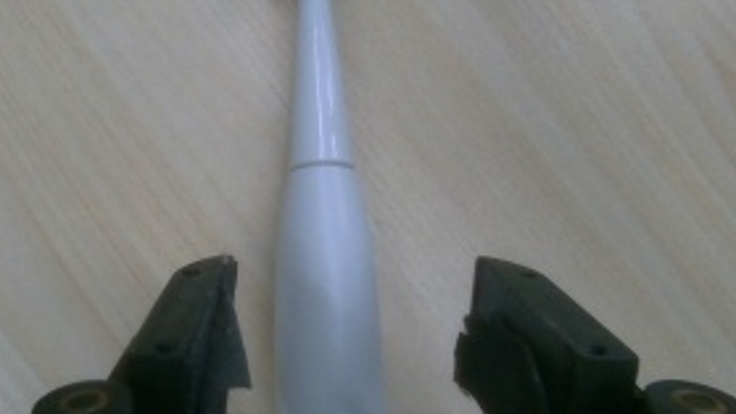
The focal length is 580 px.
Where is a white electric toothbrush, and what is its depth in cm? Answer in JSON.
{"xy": [331, 381], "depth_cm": 12.7}
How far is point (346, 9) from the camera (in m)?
0.160
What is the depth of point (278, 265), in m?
0.136
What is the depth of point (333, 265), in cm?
13.0
